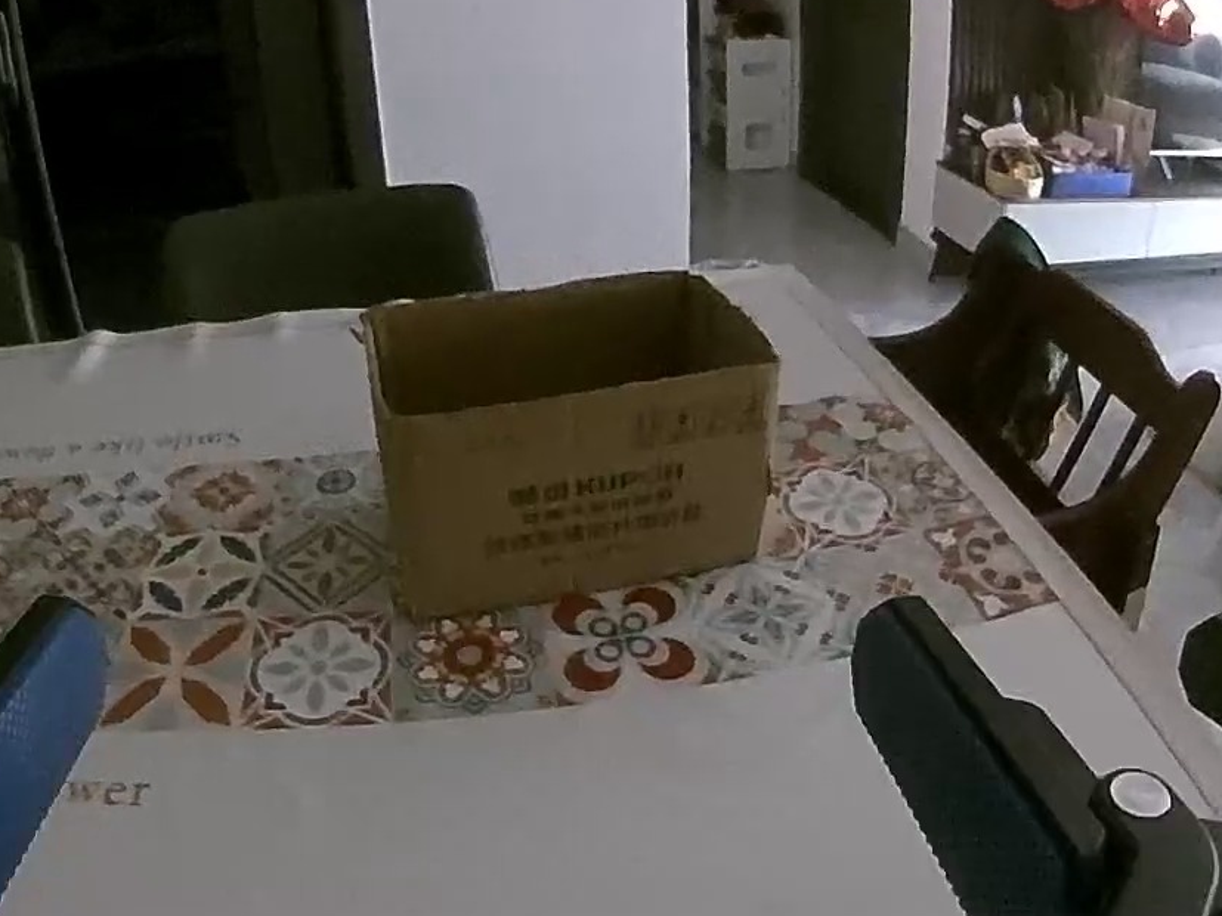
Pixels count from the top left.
**Question:** How broad is the open box? (Unit: centimetres) A rough figure will do. Leave out the unit.
**Answer:** 23

**Question:** How far is the patterned runner at pixel (136, 599) to the open box at pixel (579, 466)? (Unit: centimetres) A rough figure will do. Leave out the unit.
**Answer:** 31

**Question:** What's the depth of the open box in this frame? (Unit: centimetres) A rough figure will do. Leave out the unit.
**Answer:** 50

**Question:** Let me know the depth of the patterned runner. (Unit: centimetres) A rough figure will do. Leave out the unit.
**Answer:** 57

